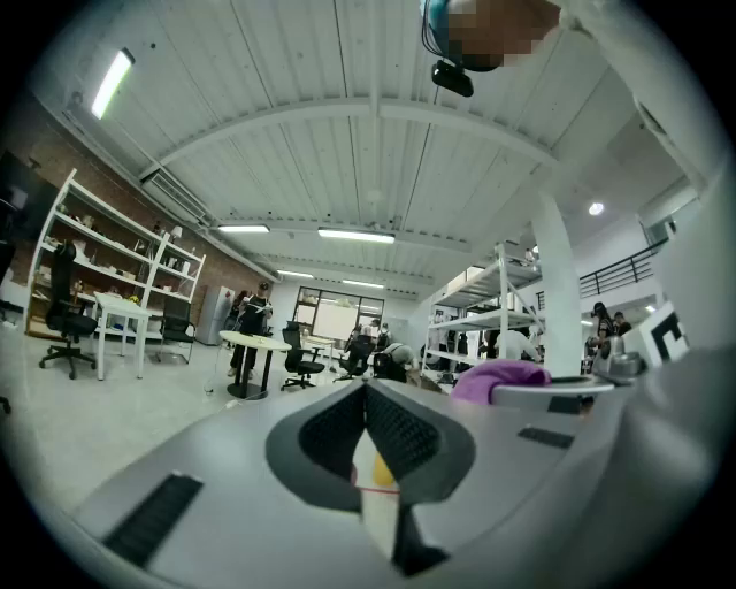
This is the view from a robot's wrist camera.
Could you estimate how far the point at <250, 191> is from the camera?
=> ~2.2 m
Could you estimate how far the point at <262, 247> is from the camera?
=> ~4.3 m
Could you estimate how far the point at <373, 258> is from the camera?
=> ~4.0 m
